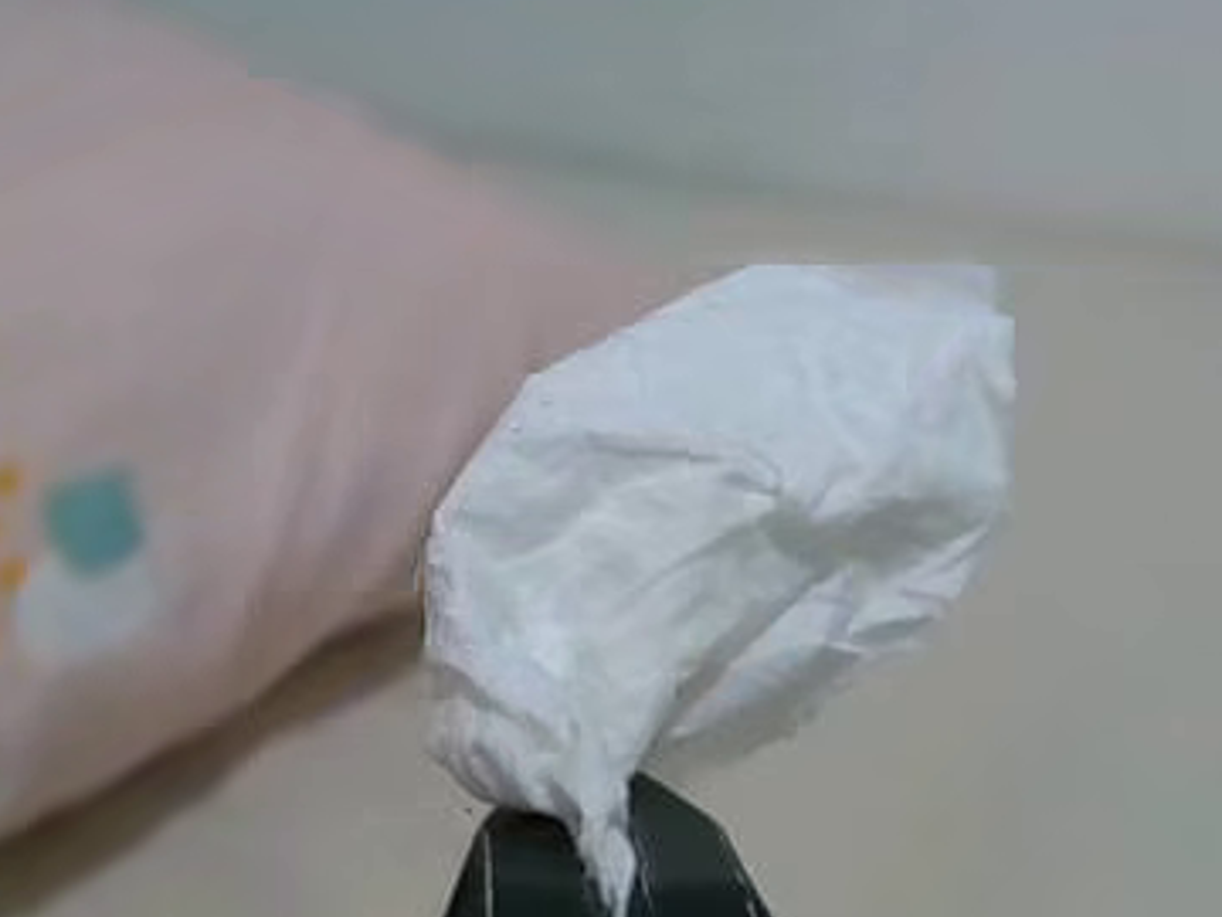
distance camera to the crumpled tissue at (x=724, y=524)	11 centimeters
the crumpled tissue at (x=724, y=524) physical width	4 centimeters
